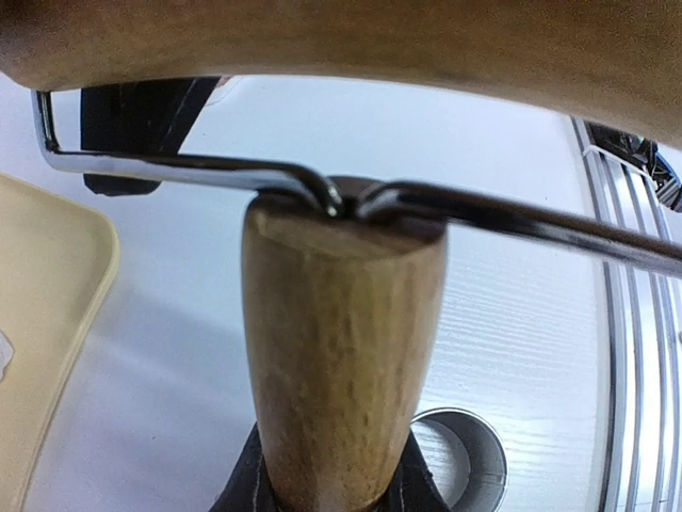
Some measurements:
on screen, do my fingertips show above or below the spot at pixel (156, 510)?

above

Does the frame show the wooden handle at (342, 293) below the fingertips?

no

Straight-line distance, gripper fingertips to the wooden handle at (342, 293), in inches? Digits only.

2.8

